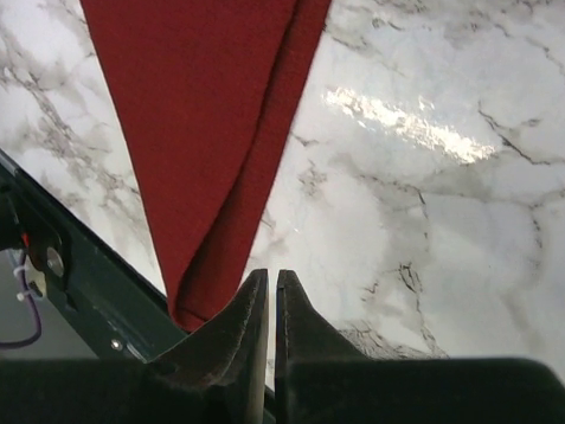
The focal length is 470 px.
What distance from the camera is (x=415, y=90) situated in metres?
0.171

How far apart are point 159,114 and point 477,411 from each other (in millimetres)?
269

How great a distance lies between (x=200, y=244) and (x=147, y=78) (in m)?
0.102

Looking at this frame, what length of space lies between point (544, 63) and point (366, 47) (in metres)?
0.064

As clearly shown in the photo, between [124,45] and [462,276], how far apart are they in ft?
0.754

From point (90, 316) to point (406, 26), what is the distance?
1.258 feet

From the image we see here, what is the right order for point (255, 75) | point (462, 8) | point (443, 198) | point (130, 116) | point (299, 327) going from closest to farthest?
point (299, 327)
point (462, 8)
point (443, 198)
point (255, 75)
point (130, 116)

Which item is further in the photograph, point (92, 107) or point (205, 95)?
point (92, 107)

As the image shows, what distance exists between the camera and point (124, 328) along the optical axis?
39.2 centimetres

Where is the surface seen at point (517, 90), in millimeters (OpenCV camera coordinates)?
(76, -39, 148)

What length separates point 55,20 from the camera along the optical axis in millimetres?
330

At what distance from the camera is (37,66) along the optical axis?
1.209ft

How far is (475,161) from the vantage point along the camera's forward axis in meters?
0.163

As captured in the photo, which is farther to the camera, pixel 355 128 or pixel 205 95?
pixel 205 95

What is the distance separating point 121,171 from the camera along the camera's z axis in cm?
32.7

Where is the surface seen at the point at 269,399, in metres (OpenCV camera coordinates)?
(-0.001, 0.017, 0.043)

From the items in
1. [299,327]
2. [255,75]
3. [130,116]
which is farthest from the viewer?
[130,116]

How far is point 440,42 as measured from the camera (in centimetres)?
16.0

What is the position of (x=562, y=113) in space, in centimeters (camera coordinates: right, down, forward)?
(8.6, -3.1, 14.1)

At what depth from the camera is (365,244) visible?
20.5 cm

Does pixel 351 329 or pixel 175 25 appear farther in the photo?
pixel 175 25

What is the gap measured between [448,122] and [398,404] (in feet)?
0.495

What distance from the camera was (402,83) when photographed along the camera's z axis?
0.173 meters
